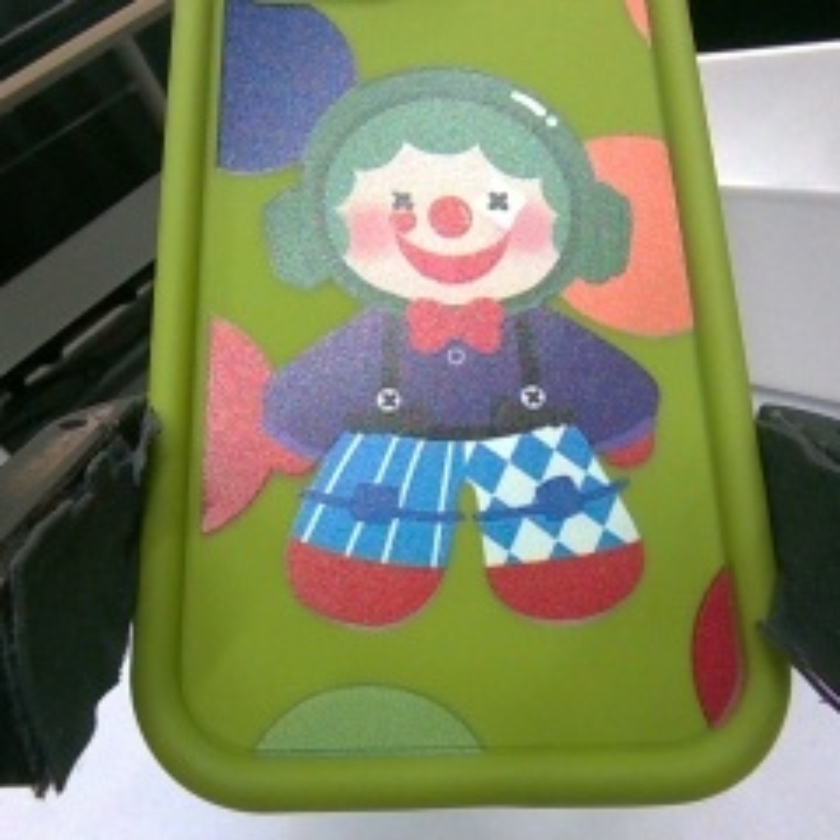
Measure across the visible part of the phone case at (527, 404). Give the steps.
Actual size ≈ 6.8 cm
Edges: (152, 404), (750, 404)
Size in the image = 750 - 152 = 598 px
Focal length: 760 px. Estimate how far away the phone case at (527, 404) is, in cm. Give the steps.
Depth = focal length × actual size / size in the image = 760 × 6.8 / 598 = 8.6 cm
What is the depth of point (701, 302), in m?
0.089
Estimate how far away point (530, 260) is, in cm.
9.2
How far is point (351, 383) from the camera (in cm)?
8.8
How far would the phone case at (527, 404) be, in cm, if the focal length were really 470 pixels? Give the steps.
Depth = focal length × actual size / size in the image = 470 × 6.8 / 598 = 5.3 cm
